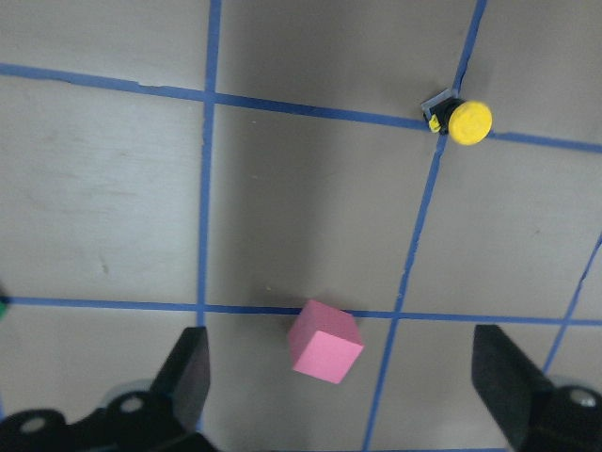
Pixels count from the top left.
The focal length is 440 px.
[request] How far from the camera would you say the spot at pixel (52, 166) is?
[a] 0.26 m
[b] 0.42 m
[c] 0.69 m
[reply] b
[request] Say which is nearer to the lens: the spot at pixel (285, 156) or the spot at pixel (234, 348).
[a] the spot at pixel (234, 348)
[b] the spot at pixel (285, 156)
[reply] b
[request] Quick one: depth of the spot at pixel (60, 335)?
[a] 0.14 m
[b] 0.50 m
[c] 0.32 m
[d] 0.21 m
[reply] b
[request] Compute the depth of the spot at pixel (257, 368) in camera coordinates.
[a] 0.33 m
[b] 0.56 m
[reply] b
